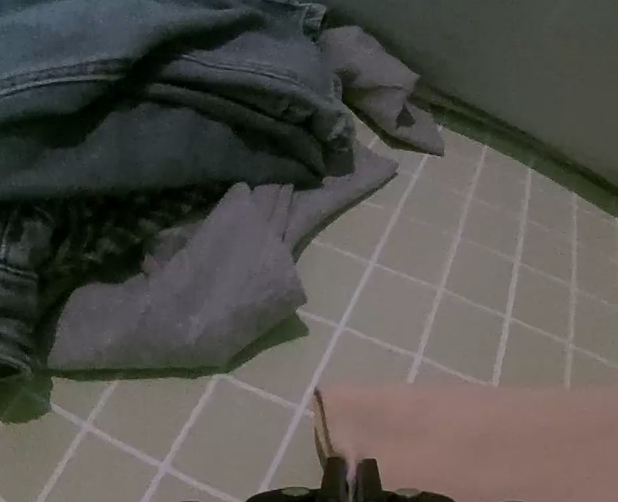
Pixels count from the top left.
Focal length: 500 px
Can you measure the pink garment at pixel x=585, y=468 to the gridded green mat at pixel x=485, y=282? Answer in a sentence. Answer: I get 11.7 cm.
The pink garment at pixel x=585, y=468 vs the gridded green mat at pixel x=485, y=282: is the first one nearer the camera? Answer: yes
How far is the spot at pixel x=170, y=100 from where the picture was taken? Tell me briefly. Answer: 23.5 cm, roughly.
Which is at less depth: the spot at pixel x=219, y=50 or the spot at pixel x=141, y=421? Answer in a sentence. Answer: Pretty sure it's the spot at pixel x=141, y=421.
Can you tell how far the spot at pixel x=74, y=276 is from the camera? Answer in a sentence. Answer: I'd say 21.0 cm.
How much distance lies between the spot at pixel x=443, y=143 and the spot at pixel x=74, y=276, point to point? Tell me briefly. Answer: Around 27.4 cm.
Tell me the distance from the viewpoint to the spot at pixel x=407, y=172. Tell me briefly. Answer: 32.5 cm from the camera.
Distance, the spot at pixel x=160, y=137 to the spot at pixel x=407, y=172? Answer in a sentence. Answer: It's about 16.7 cm.
